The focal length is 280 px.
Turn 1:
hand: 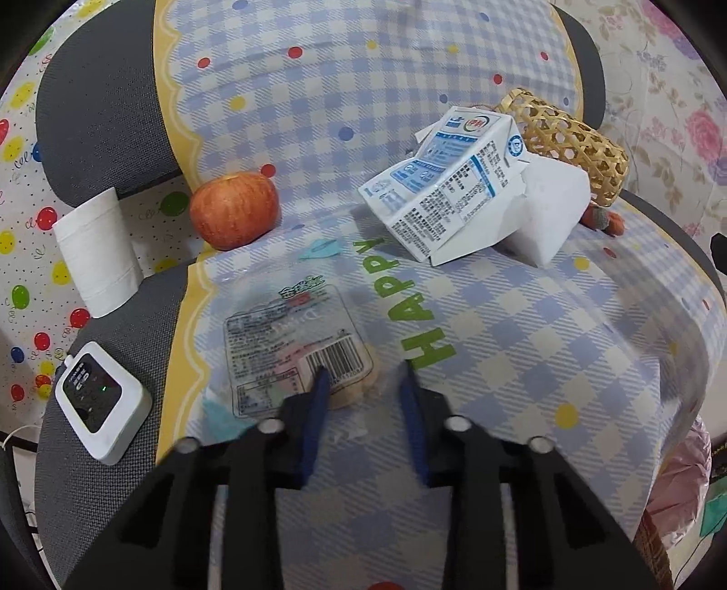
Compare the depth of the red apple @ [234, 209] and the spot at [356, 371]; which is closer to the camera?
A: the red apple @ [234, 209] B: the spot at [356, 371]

B: the spot at [356, 371]

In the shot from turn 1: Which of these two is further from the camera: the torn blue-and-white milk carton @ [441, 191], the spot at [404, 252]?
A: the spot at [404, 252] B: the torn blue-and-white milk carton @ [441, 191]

A: the spot at [404, 252]

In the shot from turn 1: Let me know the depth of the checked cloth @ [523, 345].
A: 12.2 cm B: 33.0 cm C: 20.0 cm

A: 12.2 cm

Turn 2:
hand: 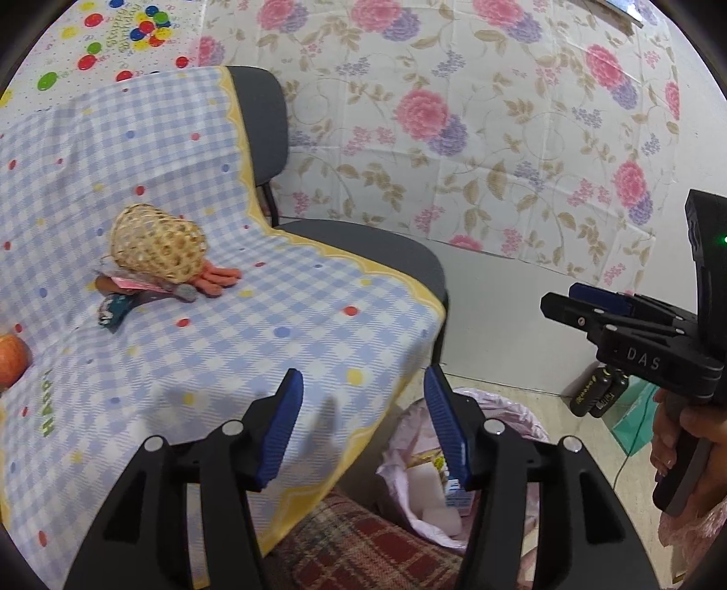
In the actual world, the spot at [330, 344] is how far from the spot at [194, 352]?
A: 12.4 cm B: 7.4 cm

A: 12.4 cm

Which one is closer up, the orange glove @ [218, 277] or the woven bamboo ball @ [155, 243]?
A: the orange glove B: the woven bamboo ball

B: the woven bamboo ball

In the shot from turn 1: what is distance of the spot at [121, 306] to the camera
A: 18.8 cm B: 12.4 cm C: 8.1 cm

A: 18.8 cm

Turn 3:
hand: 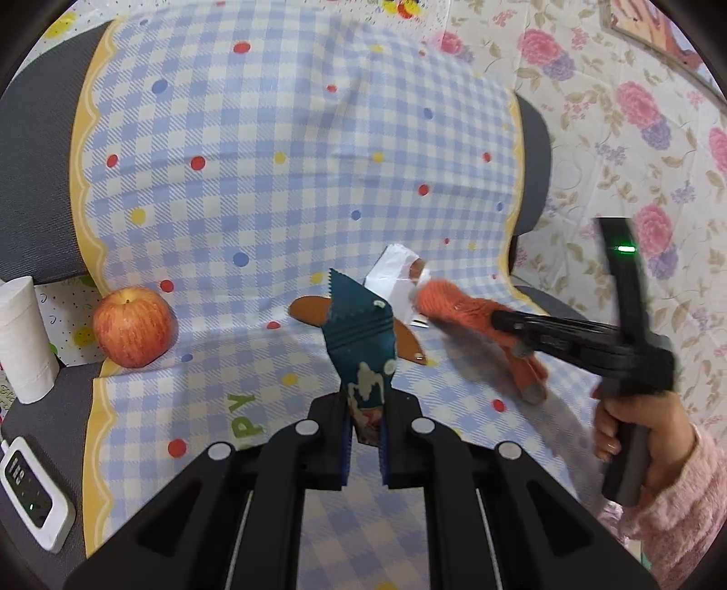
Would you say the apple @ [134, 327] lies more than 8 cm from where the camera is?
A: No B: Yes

B: Yes

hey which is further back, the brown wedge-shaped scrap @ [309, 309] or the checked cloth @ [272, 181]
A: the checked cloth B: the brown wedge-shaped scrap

B: the brown wedge-shaped scrap

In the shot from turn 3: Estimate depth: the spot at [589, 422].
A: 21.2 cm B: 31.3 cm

A: 21.2 cm

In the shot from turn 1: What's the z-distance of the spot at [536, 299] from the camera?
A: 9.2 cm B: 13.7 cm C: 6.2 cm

B: 13.7 cm

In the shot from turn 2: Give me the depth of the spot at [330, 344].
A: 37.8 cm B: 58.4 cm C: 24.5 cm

C: 24.5 cm

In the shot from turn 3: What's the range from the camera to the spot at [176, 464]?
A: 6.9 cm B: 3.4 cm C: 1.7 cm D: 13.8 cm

D: 13.8 cm

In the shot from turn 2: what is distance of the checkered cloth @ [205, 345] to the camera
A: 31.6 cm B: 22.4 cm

B: 22.4 cm

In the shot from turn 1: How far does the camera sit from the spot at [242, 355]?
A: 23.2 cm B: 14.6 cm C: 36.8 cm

B: 14.6 cm

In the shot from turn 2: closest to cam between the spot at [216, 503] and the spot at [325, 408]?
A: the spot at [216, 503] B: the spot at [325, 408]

A: the spot at [216, 503]

